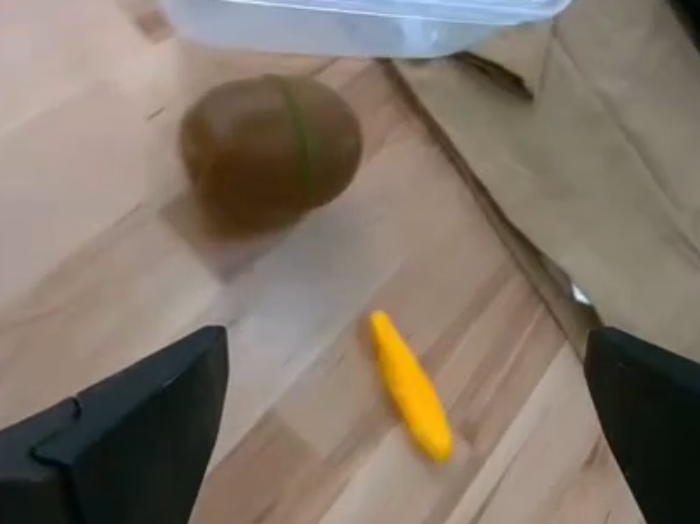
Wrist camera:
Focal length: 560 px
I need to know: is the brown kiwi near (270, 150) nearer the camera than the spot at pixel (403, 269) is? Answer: Yes
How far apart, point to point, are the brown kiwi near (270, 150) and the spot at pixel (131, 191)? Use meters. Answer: 0.06
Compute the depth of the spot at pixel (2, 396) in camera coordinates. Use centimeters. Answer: 18
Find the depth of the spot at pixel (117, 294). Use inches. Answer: 8
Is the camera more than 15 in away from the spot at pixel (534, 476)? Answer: No
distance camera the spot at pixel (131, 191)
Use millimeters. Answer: 208
